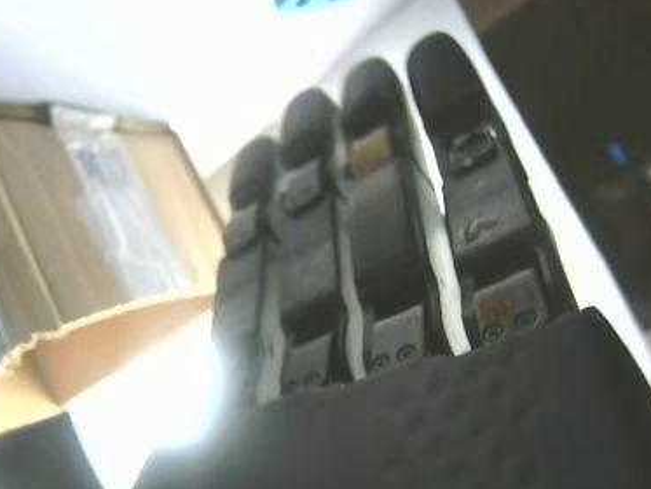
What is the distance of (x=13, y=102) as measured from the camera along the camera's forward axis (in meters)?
0.305

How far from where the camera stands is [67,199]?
0.295m

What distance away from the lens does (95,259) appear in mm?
286

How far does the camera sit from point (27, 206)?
0.274 meters

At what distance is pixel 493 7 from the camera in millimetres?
426

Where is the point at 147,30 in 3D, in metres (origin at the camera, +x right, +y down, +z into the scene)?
(-0.094, -0.112, 0.310)

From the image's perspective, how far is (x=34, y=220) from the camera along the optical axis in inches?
10.73

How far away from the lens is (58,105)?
32.5 centimetres

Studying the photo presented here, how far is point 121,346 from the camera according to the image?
484 millimetres

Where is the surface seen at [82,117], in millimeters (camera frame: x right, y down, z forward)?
(-142, -74, 338)

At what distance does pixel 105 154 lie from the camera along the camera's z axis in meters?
0.337
